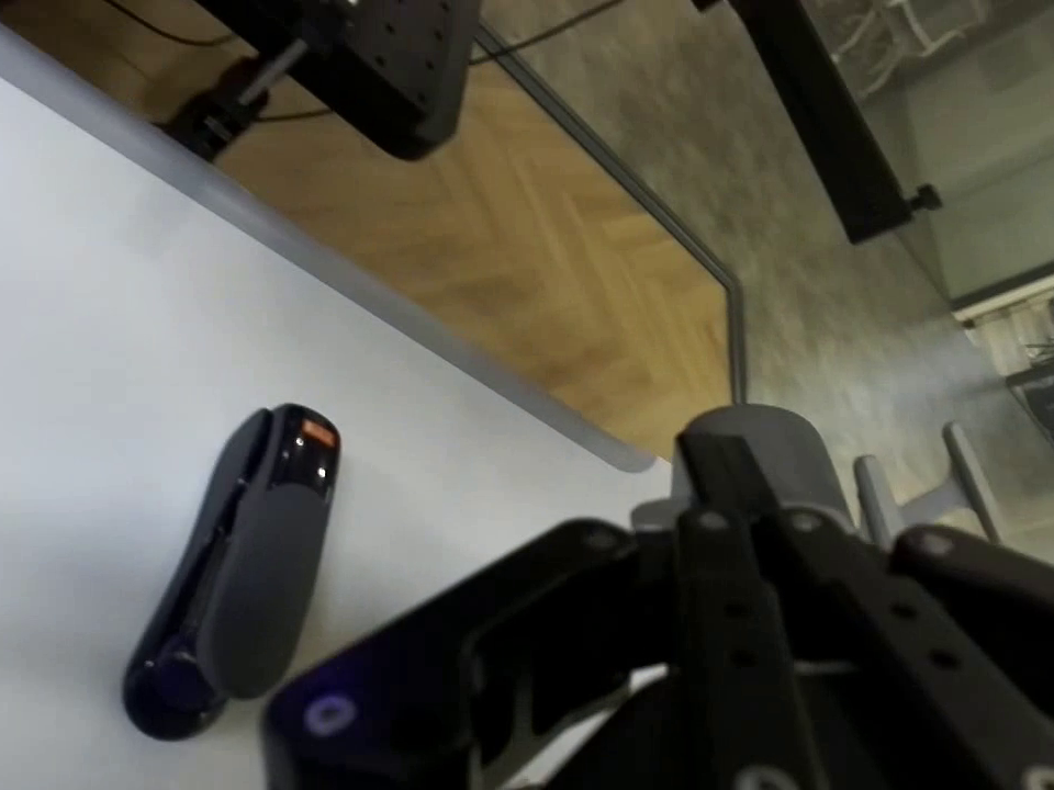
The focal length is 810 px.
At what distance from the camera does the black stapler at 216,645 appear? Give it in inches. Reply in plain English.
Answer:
From the lens, the black stapler at 216,645 is about 10.6 inches away.
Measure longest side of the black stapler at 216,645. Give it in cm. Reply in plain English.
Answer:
At full length, the black stapler at 216,645 measures close to 13.2 centimetres.
